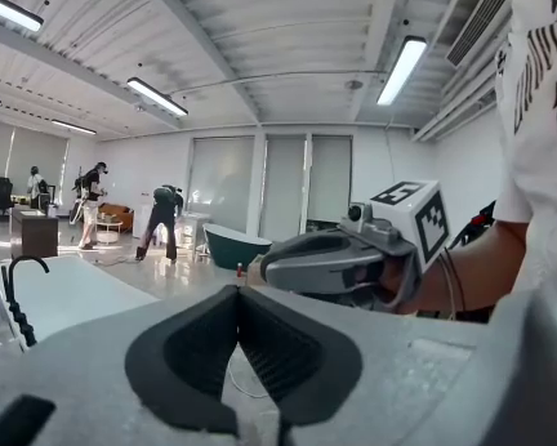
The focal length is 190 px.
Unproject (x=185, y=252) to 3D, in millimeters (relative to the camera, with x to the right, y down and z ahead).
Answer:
(-1853, 634, 3638)

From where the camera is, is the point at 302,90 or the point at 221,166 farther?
the point at 221,166

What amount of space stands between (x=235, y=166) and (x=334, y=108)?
2.26 metres

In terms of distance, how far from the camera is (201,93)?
2556mm

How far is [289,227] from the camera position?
3.87 meters

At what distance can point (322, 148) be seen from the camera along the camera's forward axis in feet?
11.94

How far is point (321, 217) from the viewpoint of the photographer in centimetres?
376.2

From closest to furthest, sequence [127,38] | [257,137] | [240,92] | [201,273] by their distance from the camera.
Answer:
[127,38], [240,92], [201,273], [257,137]

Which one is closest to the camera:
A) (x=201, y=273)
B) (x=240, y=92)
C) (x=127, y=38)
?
(x=127, y=38)

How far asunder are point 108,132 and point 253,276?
5.33m

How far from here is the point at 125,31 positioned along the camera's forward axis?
102.6 centimetres

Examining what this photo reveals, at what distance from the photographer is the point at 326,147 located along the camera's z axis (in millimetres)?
3628

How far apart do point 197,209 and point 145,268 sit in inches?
74.44

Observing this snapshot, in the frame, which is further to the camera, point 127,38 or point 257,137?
point 257,137

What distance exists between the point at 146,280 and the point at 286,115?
3683 millimetres

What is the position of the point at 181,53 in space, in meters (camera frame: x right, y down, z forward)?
(-1.083, -2.019, 1.581)

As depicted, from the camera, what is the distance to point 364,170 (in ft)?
11.45

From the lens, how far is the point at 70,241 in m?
2.47

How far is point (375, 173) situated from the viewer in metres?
3.46

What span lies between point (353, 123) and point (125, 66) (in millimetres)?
3802

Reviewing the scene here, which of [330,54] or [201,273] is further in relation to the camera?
[201,273]

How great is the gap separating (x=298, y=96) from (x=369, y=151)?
5.515ft

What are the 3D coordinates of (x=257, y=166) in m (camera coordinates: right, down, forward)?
(-0.409, -1.126, 3.780)
